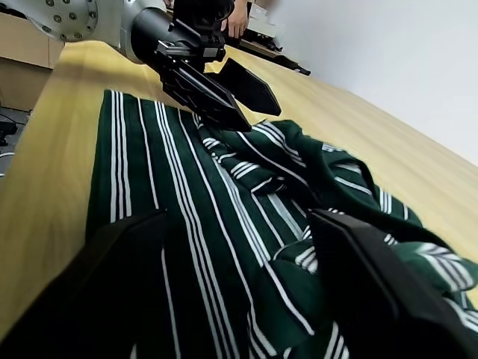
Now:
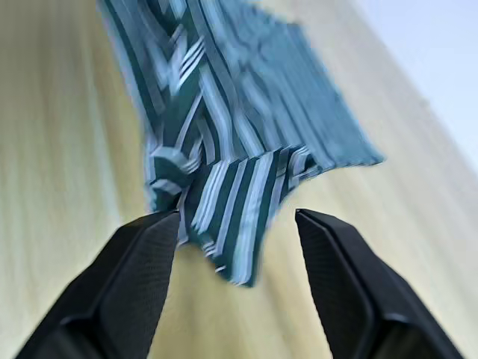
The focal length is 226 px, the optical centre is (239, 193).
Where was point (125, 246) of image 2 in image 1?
on the gripper
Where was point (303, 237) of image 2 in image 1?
on the gripper
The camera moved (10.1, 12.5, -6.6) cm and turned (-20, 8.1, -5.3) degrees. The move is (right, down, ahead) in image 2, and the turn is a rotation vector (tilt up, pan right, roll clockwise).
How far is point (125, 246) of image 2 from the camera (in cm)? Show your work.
In image 1: it moves with the camera, so can't triangulate
Estimated depth ~ 6.4 cm
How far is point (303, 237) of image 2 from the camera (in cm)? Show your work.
In image 1: it moves with the camera, so can't triangulate
Estimated depth ~ 9.5 cm
